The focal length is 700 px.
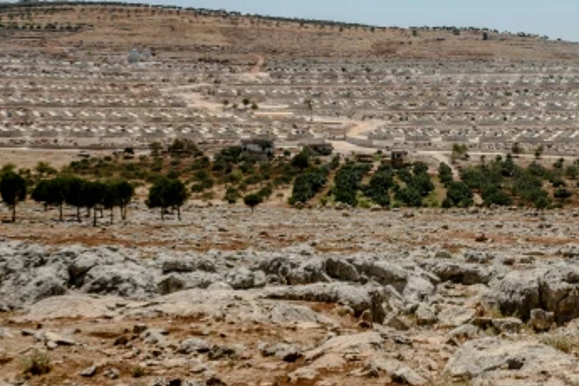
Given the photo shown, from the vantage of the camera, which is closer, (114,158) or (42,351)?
(42,351)

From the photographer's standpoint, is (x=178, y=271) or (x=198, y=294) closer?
(x=198, y=294)

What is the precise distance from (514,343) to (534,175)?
174ft

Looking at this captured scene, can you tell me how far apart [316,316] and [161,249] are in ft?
47.1

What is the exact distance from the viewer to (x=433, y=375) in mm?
10135

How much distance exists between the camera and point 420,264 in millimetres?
20247

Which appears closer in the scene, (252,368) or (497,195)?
(252,368)

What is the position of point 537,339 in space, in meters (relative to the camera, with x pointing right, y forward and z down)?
(4.05, 11.31, 2.41)

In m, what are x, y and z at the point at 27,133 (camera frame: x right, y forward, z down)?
(-26.14, 78.65, -6.50)

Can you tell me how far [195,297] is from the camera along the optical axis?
568 inches

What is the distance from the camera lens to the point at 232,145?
76.0 metres

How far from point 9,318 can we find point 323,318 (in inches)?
213

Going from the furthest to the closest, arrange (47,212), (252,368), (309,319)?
(47,212)
(309,319)
(252,368)

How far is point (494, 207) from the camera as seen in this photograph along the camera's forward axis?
4798 centimetres

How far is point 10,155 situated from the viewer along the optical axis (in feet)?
231

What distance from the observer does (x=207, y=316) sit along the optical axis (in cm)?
1299

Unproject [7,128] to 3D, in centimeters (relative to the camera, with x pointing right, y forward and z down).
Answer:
(-2837, 7954, -708)

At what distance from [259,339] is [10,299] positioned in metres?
6.30

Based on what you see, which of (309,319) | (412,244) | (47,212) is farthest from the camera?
(47,212)

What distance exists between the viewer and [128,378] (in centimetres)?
1019

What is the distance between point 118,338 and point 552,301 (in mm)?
7983

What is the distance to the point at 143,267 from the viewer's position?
17681mm

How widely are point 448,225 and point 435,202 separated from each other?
44.6 ft
